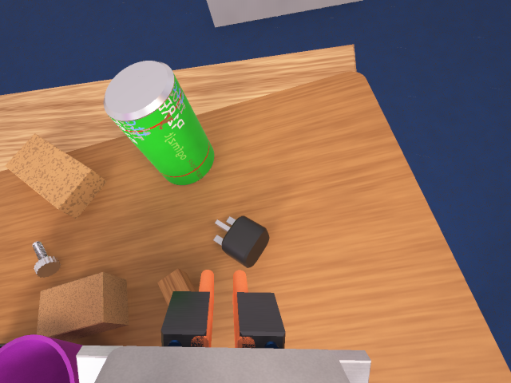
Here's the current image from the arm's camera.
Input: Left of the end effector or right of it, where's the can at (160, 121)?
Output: left
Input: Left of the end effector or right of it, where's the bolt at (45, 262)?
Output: left
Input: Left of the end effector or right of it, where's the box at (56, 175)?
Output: left
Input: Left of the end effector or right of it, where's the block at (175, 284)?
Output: left
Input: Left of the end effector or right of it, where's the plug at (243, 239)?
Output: right
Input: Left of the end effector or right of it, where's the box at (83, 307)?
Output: left
